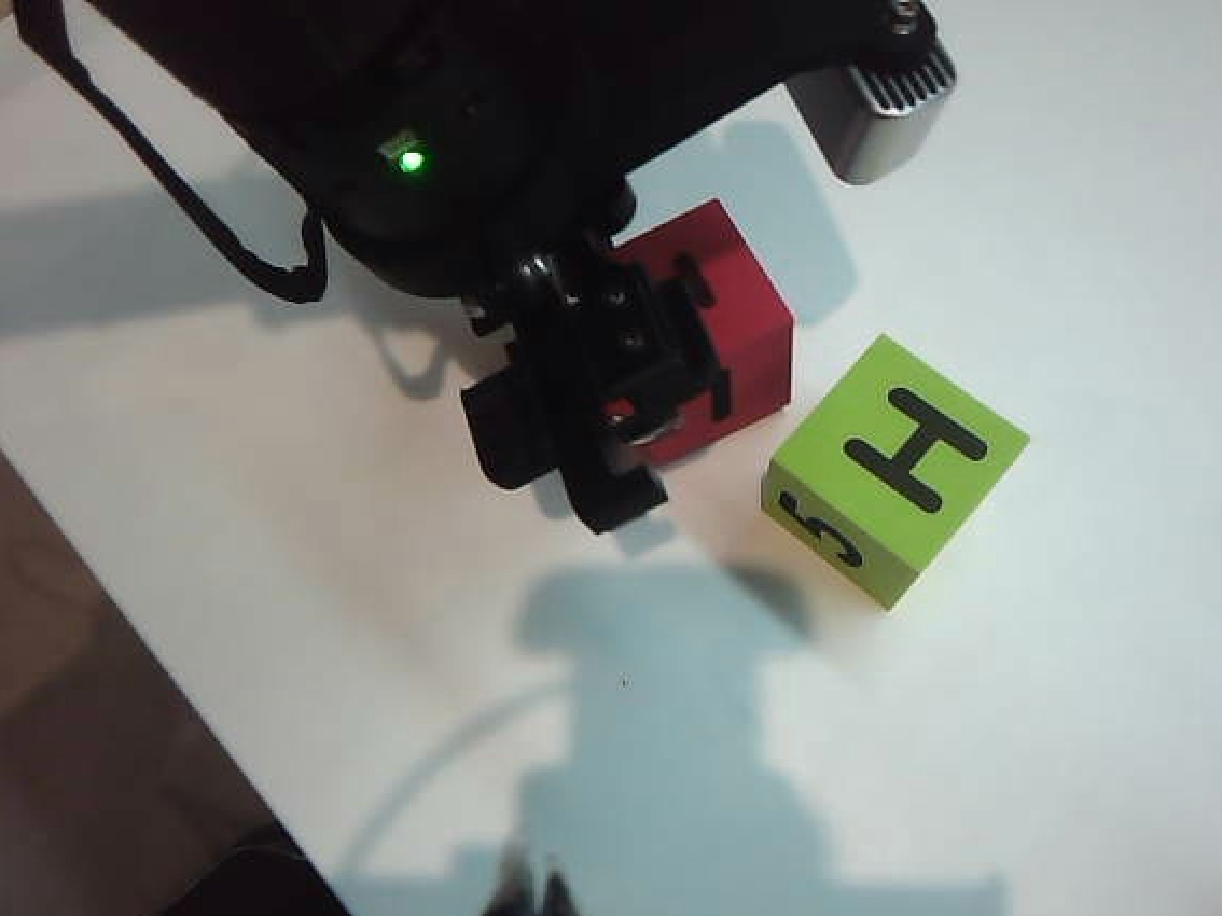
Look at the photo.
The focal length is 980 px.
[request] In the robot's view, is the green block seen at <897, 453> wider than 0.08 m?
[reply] nope
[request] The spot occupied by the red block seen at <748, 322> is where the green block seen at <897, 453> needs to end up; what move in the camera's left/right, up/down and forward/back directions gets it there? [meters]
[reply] left by 0.040 m; up by 0.039 m; forward by 0.013 m
